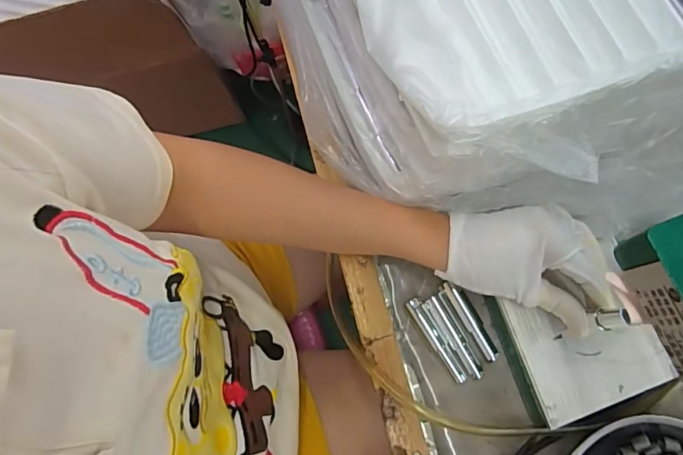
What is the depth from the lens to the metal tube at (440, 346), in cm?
39.8
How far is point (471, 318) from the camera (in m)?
0.40
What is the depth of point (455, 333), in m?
0.39
